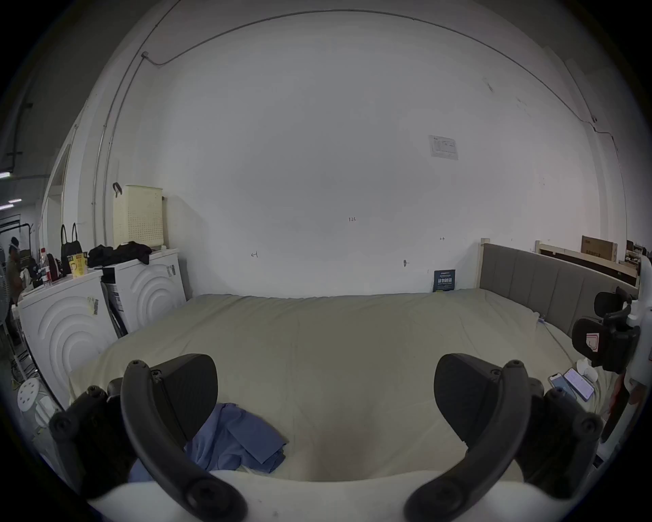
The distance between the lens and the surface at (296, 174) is 1.113 meters.
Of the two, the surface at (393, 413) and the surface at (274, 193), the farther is the surface at (274, 193).
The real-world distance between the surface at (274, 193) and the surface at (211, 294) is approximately 0.812 meters.
